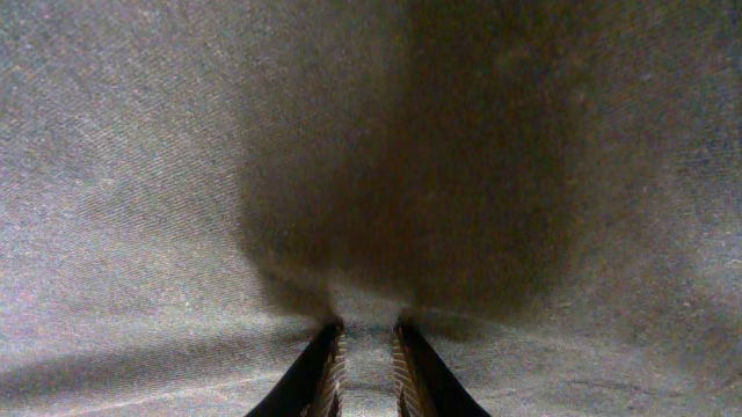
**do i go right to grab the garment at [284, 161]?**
Nope.

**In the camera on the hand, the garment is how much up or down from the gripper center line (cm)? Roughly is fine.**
Up 5cm.

